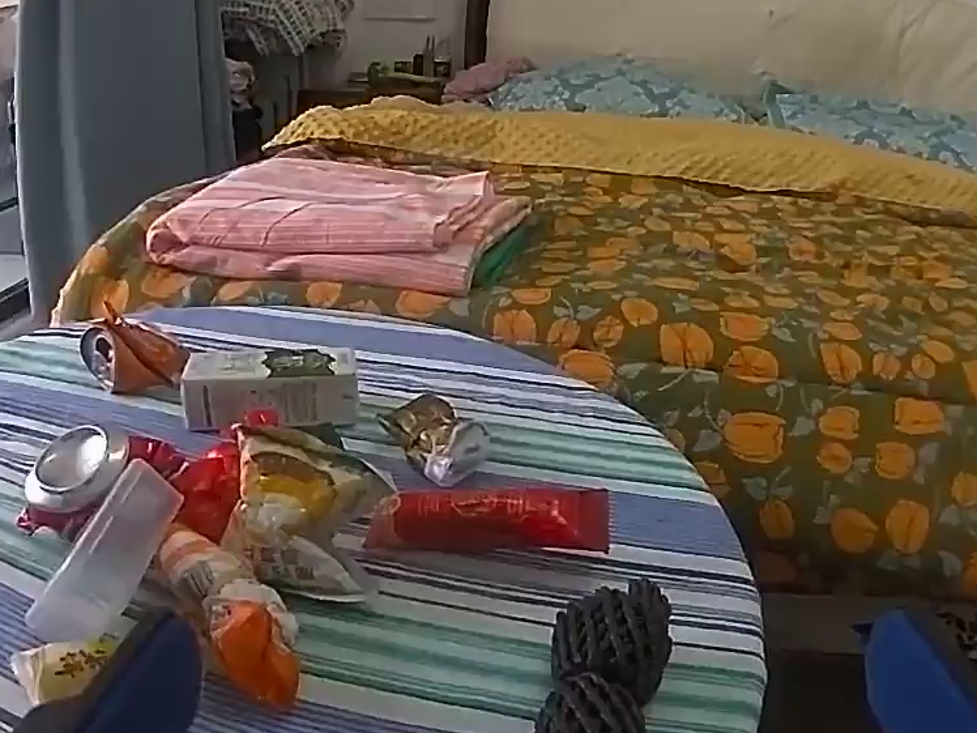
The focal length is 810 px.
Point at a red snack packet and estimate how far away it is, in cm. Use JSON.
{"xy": [461, 521], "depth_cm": 40.3}
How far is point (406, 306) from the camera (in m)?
0.721
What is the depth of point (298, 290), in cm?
73.8
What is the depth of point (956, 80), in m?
2.079
